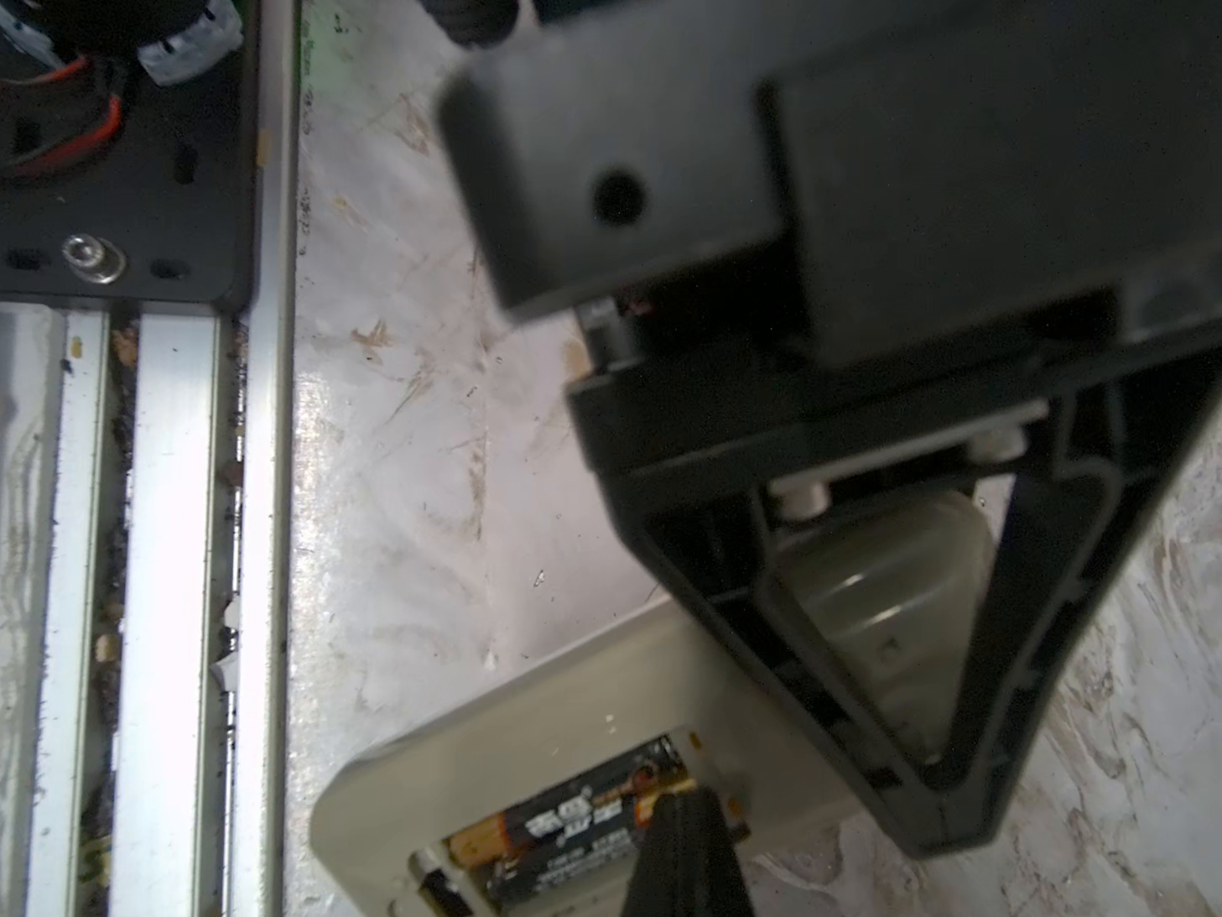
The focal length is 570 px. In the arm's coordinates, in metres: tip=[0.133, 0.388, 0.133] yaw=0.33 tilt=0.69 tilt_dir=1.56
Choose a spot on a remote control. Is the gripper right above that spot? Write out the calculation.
Remote control: at (557, 724)
Spot straight below the gripper: (592, 703)
Offset right in the picture ≈ -0.020 m
Offset up in the picture ≈ 0.015 m (measured in the arm's xy plane; from this camera angle, the point appears below the landing spot)
Picture right, in the arm's axes = (cos(yaw), sin(yaw)) = (cos(0.33), sin(0.33)) = (0.946, 0.324)
Picture up, in the arm's axes = (-sin(yaw), cos(yaw)) = (-0.324, 0.946)
Move = offset right × picture right + offset up × picture up = -0.020 × (0.946, 0.324) + 0.015 × (-0.324, 0.946) = (-0.024, 0.008) m
Target = tip + move = (0.133, 0.388) + (-0.024, 0.008) = (0.109, 0.396) m
Length of the move = √((-0.024)² + 0.008²) = 0.025 m
Lined up (within 0.02 m)? 0.025 ≥ 0.02, so no
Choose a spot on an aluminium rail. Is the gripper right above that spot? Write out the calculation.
Aluminium rail: at (164, 611)
Spot straight below the gripper: (592, 703)
Offset right in the picture ≈ -0.134 m
Offset up in the picture ≈ 0.032 m
Picture right, in the arm's axes = (cos(yaw), sin(yaw)) = (cos(0.33), sin(0.33)) = (0.946, 0.324)
Picture up, in the arm's axes = (-sin(yaw), cos(yaw)) = (-0.324, 0.946)
Move = offset right × picture right + offset up × picture up = -0.134 × (0.946, 0.324) + 0.032 × (-0.324, 0.946) = (-0.137, -0.013) m
Target = tip + move = (0.133, 0.388) + (-0.137, -0.013) = (-0.004, 0.375) m
Length of the move = √((-0.137)² + (-0.013)²) = 0.138 m
Lined up (within 0.02 m)? 0.138 ≥ 0.02, so no
